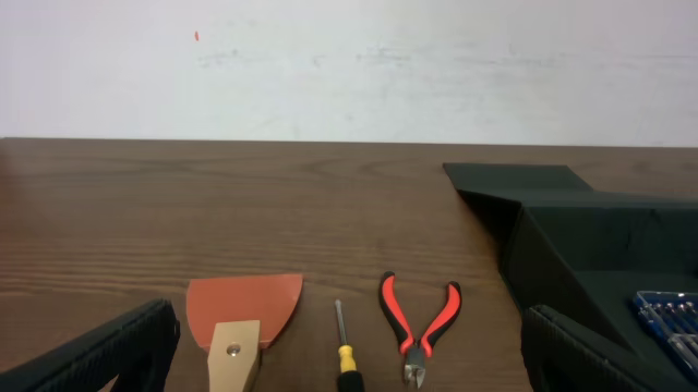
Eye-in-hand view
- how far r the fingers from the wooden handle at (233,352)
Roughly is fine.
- approximately 20 centimetres
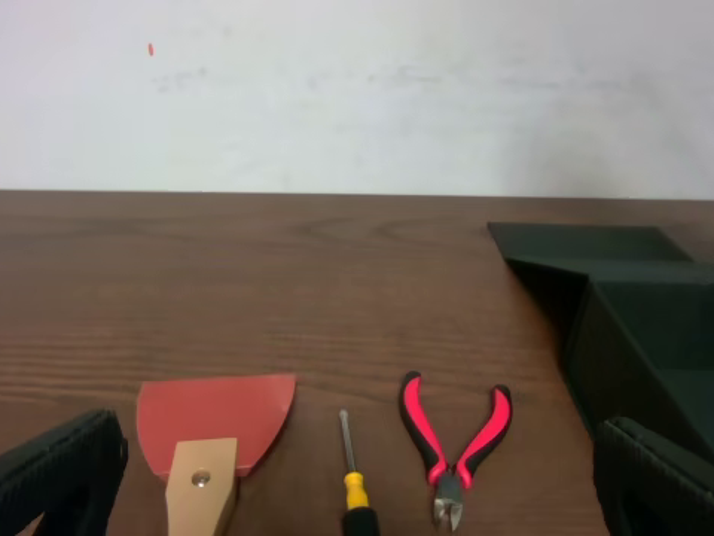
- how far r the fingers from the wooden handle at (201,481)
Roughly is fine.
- approximately 20 centimetres
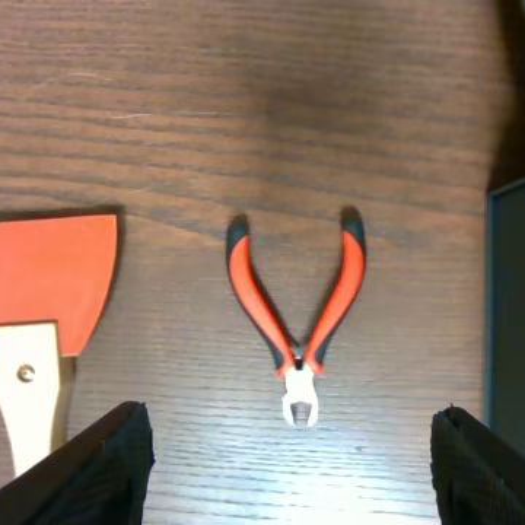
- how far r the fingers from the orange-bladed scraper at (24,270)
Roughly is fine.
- approximately 20 centimetres
